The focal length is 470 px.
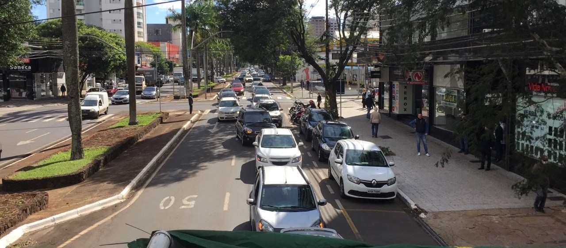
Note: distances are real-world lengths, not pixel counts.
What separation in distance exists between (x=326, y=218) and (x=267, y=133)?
6441mm

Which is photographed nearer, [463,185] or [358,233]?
[358,233]

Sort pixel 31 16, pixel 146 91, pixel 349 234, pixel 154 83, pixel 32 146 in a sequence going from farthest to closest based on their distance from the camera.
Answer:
pixel 154 83 → pixel 146 91 → pixel 31 16 → pixel 32 146 → pixel 349 234

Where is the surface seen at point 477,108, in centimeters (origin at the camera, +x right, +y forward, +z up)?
(377, 906, 30)

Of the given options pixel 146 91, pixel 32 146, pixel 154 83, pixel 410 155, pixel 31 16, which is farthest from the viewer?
pixel 154 83

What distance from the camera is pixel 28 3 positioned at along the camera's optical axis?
2869 cm

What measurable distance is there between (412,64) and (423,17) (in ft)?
17.5

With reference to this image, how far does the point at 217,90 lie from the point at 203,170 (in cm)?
4989

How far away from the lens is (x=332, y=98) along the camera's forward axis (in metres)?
32.8

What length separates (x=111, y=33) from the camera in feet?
220

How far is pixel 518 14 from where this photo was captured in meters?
8.62

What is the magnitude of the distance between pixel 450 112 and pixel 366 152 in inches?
368

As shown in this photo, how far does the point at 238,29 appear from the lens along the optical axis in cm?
3244

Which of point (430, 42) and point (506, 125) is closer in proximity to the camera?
point (506, 125)

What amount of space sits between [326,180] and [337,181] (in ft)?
4.98

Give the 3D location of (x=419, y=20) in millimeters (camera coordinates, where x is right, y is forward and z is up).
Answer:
(3698, 12664, 2799)

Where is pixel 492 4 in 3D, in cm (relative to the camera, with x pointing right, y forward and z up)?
(456, 1017, 259)

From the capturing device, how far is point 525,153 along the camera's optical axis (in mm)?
8414

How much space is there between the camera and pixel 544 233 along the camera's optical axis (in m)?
10.7

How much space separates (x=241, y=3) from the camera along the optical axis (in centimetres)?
3094

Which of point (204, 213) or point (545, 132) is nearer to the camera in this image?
point (204, 213)

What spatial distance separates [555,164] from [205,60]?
68699 mm

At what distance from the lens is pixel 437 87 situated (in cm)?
2377
